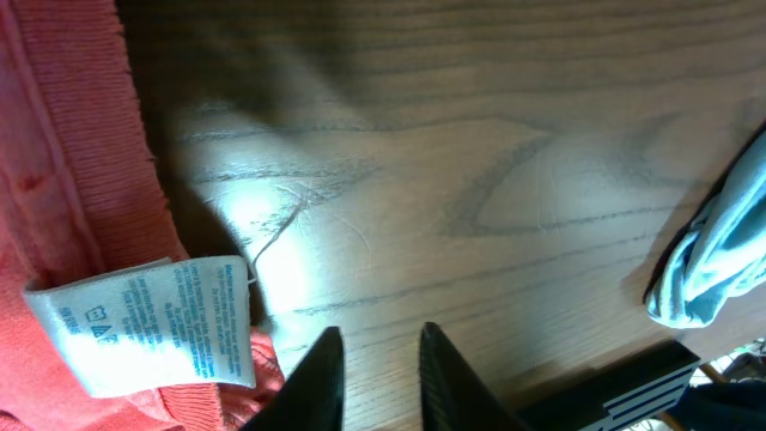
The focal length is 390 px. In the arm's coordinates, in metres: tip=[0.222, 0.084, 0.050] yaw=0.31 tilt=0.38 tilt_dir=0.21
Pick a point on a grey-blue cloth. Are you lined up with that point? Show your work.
Grey-blue cloth: pixel (713, 271)
Where the gripper would land: (317, 233)
Gap right in the image ≈ 0.245 m
Gap up in the image ≈ -0.066 m
Image right, in the arm's axes = (cos(yaw), sin(yaw)) = (cos(0.31), sin(0.31)) = (0.952, 0.305)
Image up, in the arm's axes = (-sin(yaw), cos(yaw)) = (-0.305, 0.952)
Move = gap right * image right + gap up * image up = 0.245 * (0.952, 0.305) + (-0.066) * (-0.305, 0.952) = (0.253, 0.012) m
Target = tip + move = (0.222, 0.084) + (0.253, 0.012) = (0.475, 0.096) m
Length of the move = sqrt(0.253^2 + 0.012^2) = 0.253 m
Lined up (within 0.02 m)? 0.253 >= 0.02, so no
